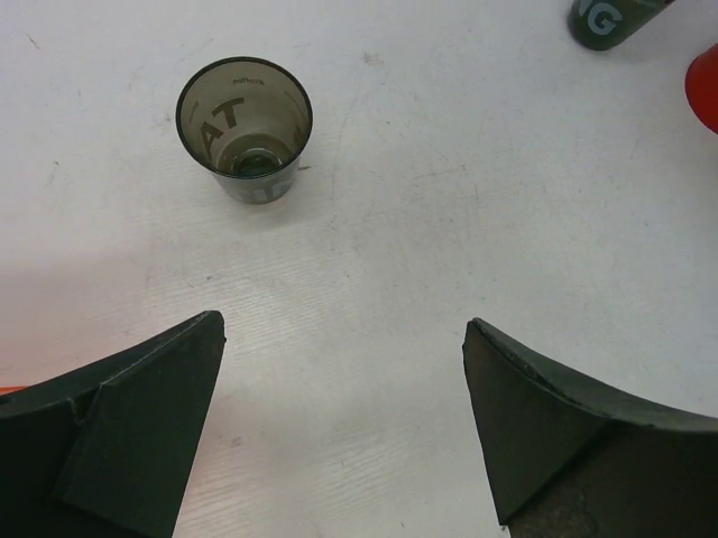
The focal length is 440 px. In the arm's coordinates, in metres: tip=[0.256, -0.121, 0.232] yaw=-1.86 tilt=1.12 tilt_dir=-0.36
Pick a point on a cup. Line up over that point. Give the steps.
Cup: pixel (242, 118)
Where the gripper would land: (316, 355)
Gap right in the image ≈ -0.067 m
Gap up in the image ≈ 0.183 m
Image right, in the arm's axes = (cos(yaw), sin(yaw)) = (cos(-1.86), sin(-1.86)) = (-0.285, -0.958)
Image up, in the arm's axes = (-sin(yaw), cos(yaw)) = (0.958, -0.285)
Move = gap right * image right + gap up * image up = -0.067 * (-0.285, -0.958) + 0.183 * (0.958, -0.285) = (0.194, 0.012) m
New position = tip + move = (0.256, -0.121) + (0.194, 0.012) = (0.450, -0.109) m
Distance to move = sqrt(0.194^2 + 0.012^2) = 0.194 m
Lined up before the move (within 0.02 m)? 0.194 >= 0.02, so no
